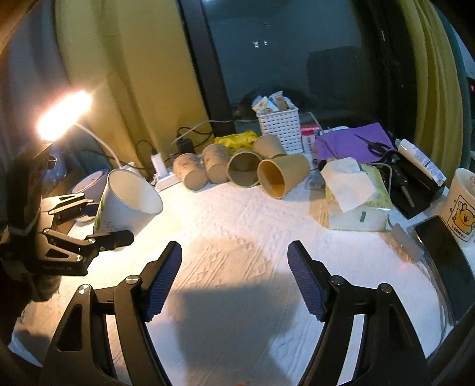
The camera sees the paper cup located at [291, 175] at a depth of 282 millimetres.
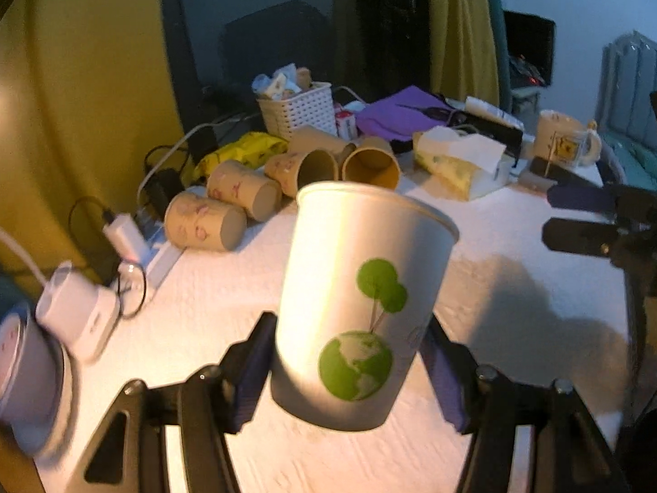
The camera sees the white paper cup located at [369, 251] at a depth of 84 millimetres.
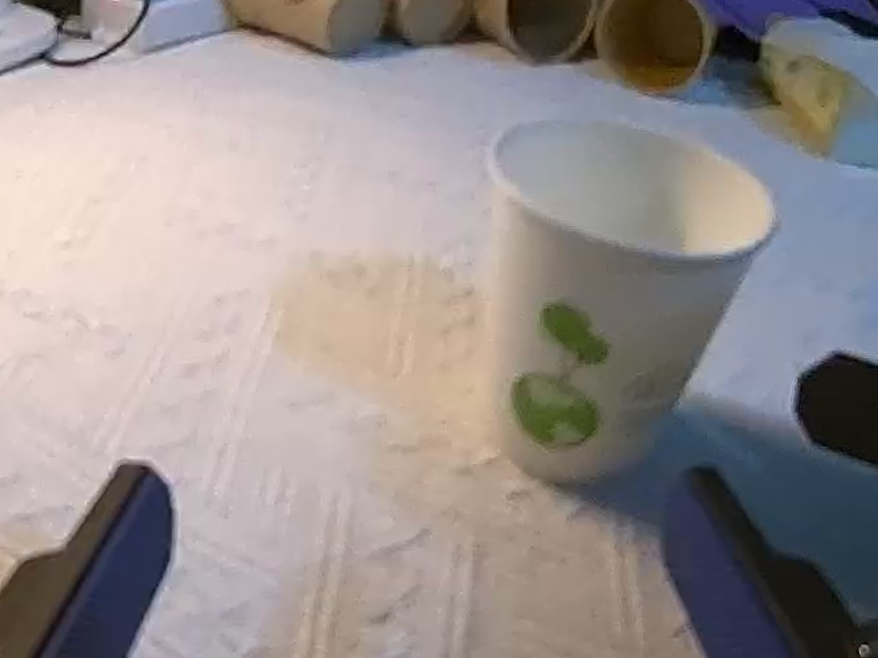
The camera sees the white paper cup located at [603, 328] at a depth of 176 millimetres.
